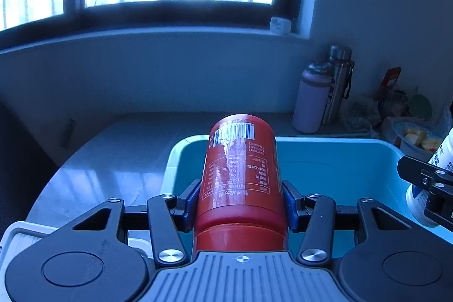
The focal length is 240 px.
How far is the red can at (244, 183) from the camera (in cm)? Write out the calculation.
Physical size ≈ 4.0 cm
Endpoints: (201, 183), (281, 183)
Apparent size = 281 − 201 = 80 px
Depth = focal length × physical size / apparent size = 240 × 4.0 / 80 = 12.0 cm
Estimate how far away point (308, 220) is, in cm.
9.7
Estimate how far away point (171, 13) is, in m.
0.656
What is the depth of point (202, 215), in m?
0.102
